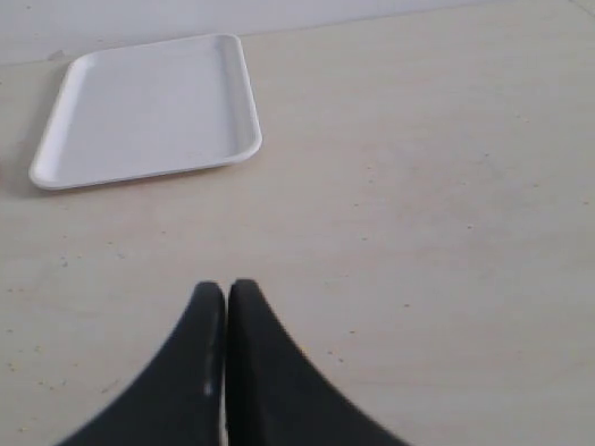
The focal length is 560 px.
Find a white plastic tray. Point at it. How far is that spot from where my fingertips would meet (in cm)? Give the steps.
Where the fingertips would meet: pixel (226, 320), depth ≈ 12.0 cm
White plastic tray: pixel (165, 107), depth ≈ 54.2 cm
Forward = object depth - fingertip depth = 54.2 - 12.0 = 42.2 cm
Right of the fingertips ≈ -6.1 cm
Down from the fingertips ≈ -9.4 cm
Distance = sqrt(forward^2 + right^2 + down^2) = sqrt(42.2^2 + (-6.1)^2 + (-9.4)^2) = 43.7 cm
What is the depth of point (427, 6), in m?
0.65
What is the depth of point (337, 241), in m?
0.37
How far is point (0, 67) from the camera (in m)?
0.68
